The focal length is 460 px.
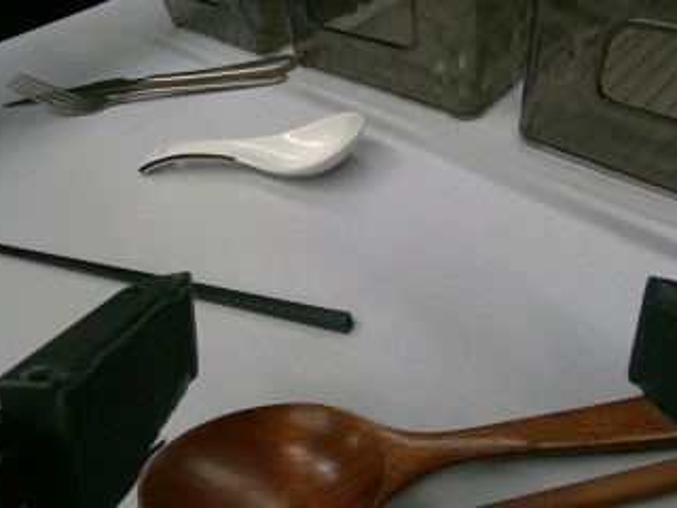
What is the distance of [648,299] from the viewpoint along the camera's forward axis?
2.95 inches

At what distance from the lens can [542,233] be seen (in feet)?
0.582

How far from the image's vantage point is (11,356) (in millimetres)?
191

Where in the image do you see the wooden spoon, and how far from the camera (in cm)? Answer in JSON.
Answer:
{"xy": [341, 449], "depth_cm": 12.7}

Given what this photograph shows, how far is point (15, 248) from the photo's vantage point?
239 millimetres

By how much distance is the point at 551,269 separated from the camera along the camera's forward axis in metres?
0.165

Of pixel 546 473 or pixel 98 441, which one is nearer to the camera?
pixel 98 441

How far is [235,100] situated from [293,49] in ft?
0.229

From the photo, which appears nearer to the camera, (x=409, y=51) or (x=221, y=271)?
(x=221, y=271)

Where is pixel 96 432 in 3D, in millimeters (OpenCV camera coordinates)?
(-32, 24, 63)

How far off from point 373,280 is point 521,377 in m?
0.065

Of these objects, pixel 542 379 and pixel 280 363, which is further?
pixel 280 363

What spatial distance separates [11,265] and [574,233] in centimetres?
25.8

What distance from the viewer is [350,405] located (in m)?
0.146

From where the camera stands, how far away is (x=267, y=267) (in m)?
0.195

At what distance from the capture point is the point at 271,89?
30.3 centimetres

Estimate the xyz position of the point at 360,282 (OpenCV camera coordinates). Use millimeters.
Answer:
(9, 11, 180)

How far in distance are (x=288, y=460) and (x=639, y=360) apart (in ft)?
0.305
